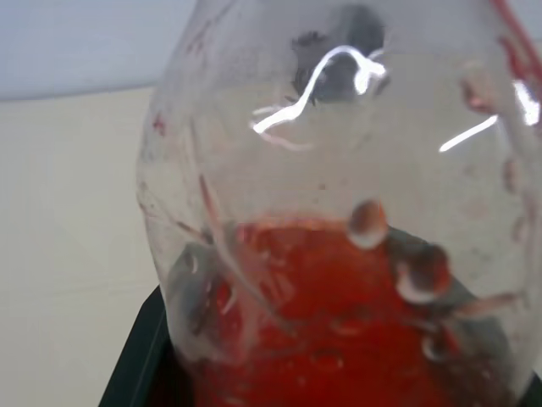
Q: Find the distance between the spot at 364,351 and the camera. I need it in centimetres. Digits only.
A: 8.1
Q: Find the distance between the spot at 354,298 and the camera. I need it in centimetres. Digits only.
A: 10.3
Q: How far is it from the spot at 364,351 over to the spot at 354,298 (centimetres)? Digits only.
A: 2.3
